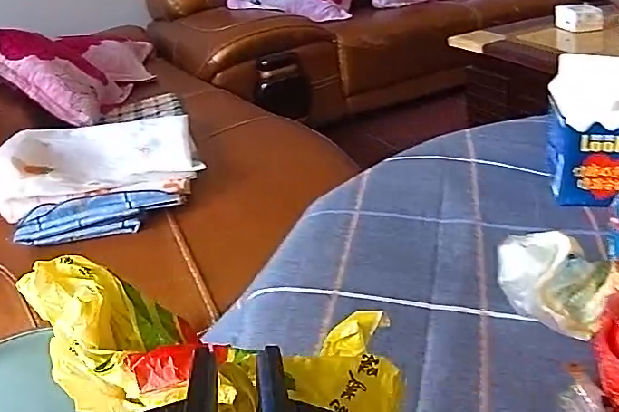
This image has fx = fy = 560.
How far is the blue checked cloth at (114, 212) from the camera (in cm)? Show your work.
Real size ≈ 28.4 cm
Opposite edges: (15, 229), (180, 202)
Size in the image = √((180 - 15)² + (229 - 202)²) = 167 px
Distance from the camera = focal length · real size / size in the image = 560 · 28.4 / 167 = 95.2 cm
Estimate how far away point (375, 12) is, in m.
2.135
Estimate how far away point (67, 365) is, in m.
0.144
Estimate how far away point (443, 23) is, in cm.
200.4
